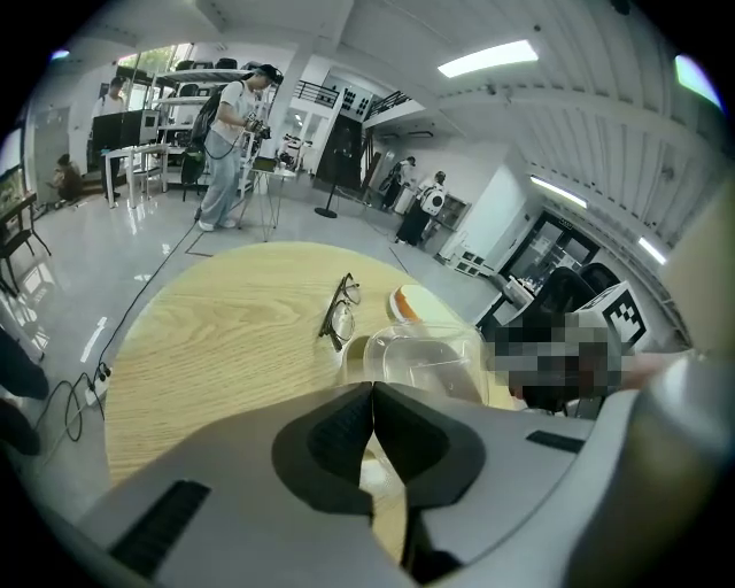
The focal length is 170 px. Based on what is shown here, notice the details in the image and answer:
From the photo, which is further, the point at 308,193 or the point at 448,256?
the point at 448,256

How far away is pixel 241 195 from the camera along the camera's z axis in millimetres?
2043

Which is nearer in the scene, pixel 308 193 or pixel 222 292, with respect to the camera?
pixel 222 292

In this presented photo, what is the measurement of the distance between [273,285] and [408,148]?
19.398ft

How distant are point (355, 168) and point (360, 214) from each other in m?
2.630

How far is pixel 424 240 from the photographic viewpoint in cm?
354.8

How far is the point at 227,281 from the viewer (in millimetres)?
211

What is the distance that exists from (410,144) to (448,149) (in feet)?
4.885

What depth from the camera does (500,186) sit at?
8.639ft

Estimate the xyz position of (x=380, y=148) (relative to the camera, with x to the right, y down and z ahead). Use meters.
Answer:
(0.354, -5.065, 4.870)

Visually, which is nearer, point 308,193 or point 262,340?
point 262,340

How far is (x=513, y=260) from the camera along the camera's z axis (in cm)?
411.0

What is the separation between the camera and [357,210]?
3320 mm

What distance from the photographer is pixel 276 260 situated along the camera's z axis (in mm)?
288

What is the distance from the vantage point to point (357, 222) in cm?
318.9

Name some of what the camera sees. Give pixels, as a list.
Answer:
- container (427,362)

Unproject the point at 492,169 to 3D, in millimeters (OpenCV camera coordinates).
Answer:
(2311, -2420, 2449)

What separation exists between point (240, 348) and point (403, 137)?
6.543 meters
